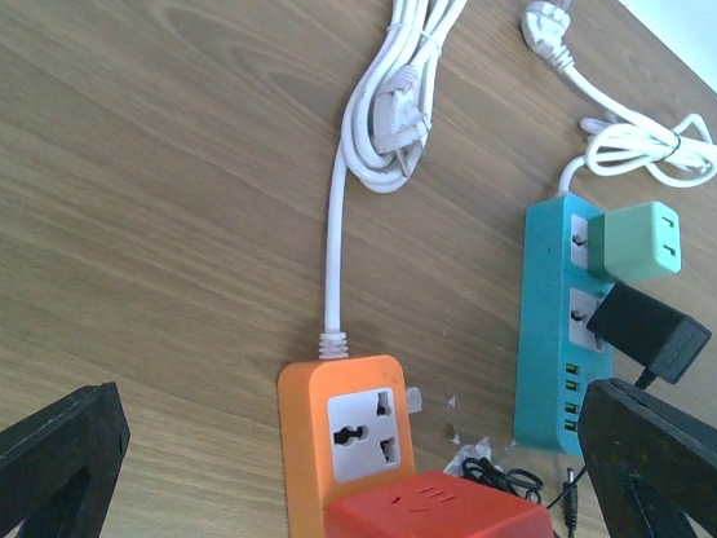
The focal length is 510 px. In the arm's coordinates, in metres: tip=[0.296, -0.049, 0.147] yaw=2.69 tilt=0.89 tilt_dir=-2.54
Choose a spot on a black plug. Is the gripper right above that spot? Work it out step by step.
Black plug: at (645, 327)
Going straight down, the gripper lands at: (176, 401)
Error right in the picture ≈ 0.226 m
Error up in the picture ≈ 0.034 m
Picture right, in the arm's axes = (cos(yaw), sin(yaw)) = (cos(2.69), sin(2.69)) = (-0.900, 0.436)
Picture up, in the arm's axes = (-sin(yaw), cos(yaw)) = (-0.436, -0.900)
Move = error right × picture right + error up × picture up = 0.226 × (-0.900, 0.436) + 0.034 × (-0.436, -0.900) = (-0.218, 0.068) m
New position = tip + move = (0.296, -0.049) + (-0.218, 0.068) = (0.078, 0.019) m
Distance to move = √((-0.218)² + 0.068²) = 0.228 m
Lined up (within 0.02 m)? 0.228 ≥ 0.02, so no
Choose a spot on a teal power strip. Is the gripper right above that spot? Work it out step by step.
Teal power strip: at (553, 344)
Going straight down, the gripper lands at: (176, 401)
Error right in the picture ≈ 0.204 m
Error up in the picture ≈ 0.028 m
Picture right, in the arm's axes = (cos(yaw), sin(yaw)) = (cos(2.69), sin(2.69)) = (-0.900, 0.436)
Picture up, in the arm's axes = (-sin(yaw), cos(yaw)) = (-0.436, -0.900)
Move = error right × picture right + error up × picture up = 0.204 × (-0.900, 0.436) + 0.028 × (-0.436, -0.900) = (-0.196, 0.064) m
New position = tip + move = (0.296, -0.049) + (-0.196, 0.064) = (0.100, 0.015) m
Distance to move = √((-0.196)² + 0.064²) = 0.206 m
Lined up (within 0.02 m)? 0.206 ≥ 0.02, so no
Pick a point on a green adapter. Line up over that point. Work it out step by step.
Green adapter: at (633, 241)
Going straight down, the gripper lands at: (176, 401)
Error right in the picture ≈ 0.239 m
Error up in the picture ≈ 0.086 m
Picture right, in the arm's axes = (cos(yaw), sin(yaw)) = (cos(2.69), sin(2.69)) = (-0.900, 0.436)
Picture up, in the arm's axes = (-sin(yaw), cos(yaw)) = (-0.436, -0.900)
Move = error right × picture right + error up × picture up = 0.239 × (-0.900, 0.436) + 0.086 × (-0.436, -0.900) = (-0.253, 0.027) m
New position = tip + move = (0.296, -0.049) + (-0.253, 0.027) = (0.043, -0.022) m
Distance to move = √((-0.253)² + 0.027²) = 0.254 m
Lined up before moving (within 0.02 m)? 0.254 ≥ 0.02, so no
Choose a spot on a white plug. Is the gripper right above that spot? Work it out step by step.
White plug: at (544, 21)
Going straight down, the gripper lands at: (176, 401)
Error right in the picture ≈ 0.237 m
Error up in the picture ≈ 0.264 m
Picture right, in the arm's axes = (cos(yaw), sin(yaw)) = (cos(2.69), sin(2.69)) = (-0.900, 0.436)
Picture up, in the arm's axes = (-sin(yaw), cos(yaw)) = (-0.436, -0.900)
Move = error right × picture right + error up × picture up = 0.237 × (-0.900, 0.436) + 0.264 × (-0.436, -0.900) = (-0.328, -0.134) m
New position = tip + move = (0.296, -0.049) + (-0.328, -0.134) = (-0.032, -0.183) m
Distance to move = √((-0.328)² + (-0.134)²) = 0.354 m
Lined up (within 0.02 m)? 0.354 ≥ 0.02, so no
